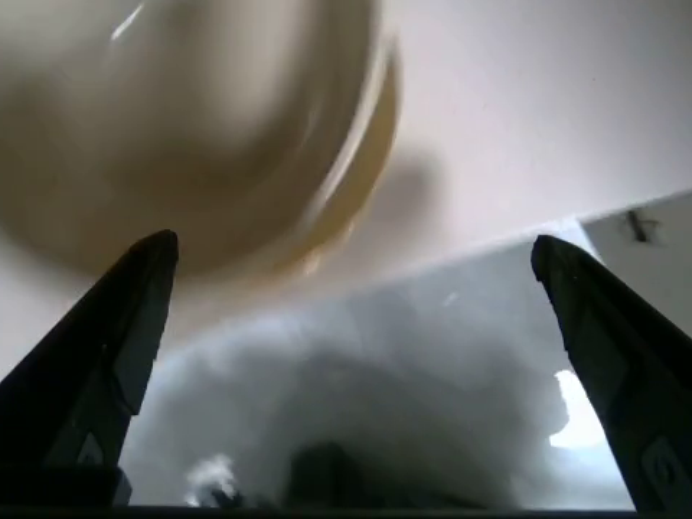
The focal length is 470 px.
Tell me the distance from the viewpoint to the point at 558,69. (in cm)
about 17.6 centimeters
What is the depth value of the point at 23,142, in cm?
about 21.6 centimeters
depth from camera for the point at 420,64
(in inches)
about 7.1 inches
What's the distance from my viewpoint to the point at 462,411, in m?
about 0.593 meters
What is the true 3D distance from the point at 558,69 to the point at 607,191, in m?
about 0.048 meters
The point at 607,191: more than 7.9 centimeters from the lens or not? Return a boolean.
true
